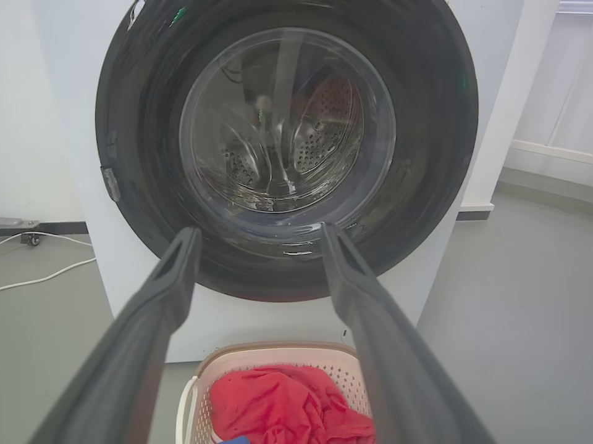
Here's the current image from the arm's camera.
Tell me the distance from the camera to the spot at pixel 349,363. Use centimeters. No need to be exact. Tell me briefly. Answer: Somewhere near 54 centimetres.
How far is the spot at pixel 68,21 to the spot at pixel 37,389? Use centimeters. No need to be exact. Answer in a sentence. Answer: It comes to 68 centimetres.
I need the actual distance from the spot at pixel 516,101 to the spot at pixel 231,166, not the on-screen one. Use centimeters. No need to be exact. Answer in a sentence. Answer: That's roughly 115 centimetres.
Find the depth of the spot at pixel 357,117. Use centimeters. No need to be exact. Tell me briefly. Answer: Looks like 45 centimetres.
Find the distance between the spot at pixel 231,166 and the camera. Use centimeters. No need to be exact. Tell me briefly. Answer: Depth: 46 centimetres.
